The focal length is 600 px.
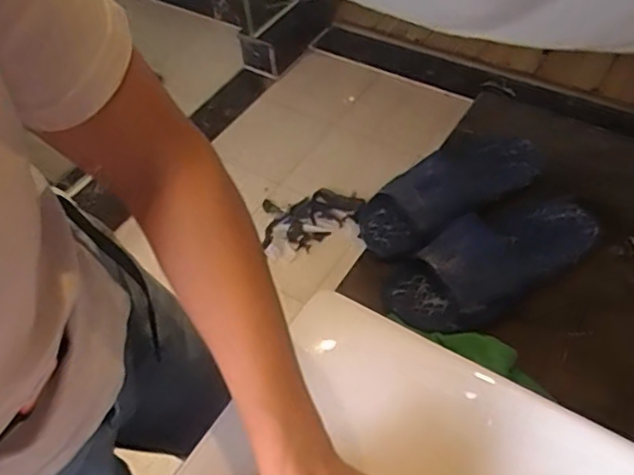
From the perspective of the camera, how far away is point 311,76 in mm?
2167

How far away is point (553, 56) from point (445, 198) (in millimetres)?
1561

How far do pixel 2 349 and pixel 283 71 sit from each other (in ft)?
6.61

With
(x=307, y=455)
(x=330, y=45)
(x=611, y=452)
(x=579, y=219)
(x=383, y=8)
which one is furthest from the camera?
(x=330, y=45)

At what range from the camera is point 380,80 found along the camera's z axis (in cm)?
214.2

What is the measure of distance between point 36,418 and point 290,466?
169 millimetres

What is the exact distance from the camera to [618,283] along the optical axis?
0.69m

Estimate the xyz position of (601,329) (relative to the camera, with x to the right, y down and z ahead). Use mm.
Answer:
(313, 101, 657)

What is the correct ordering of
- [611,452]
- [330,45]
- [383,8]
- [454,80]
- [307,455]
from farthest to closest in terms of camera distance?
[330,45] → [454,80] → [383,8] → [611,452] → [307,455]

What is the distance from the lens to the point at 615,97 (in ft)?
6.49

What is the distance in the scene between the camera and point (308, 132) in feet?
6.44

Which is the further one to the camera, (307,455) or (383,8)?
(383,8)

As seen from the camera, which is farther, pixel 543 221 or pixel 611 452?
pixel 543 221

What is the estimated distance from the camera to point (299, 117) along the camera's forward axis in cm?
200.2

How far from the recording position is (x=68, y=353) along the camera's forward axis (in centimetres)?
39.8

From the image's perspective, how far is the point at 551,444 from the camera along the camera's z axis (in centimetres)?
46.1

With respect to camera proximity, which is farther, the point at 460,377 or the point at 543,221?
the point at 543,221

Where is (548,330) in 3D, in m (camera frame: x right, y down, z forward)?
(0.258, 0.104, 0.665)

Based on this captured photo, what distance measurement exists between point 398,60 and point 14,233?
2065 mm

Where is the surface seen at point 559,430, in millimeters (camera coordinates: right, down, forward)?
(188, 150, 464)

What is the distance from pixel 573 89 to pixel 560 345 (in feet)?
5.34

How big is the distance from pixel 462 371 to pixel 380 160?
139.8 cm

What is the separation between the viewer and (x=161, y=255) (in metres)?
0.36
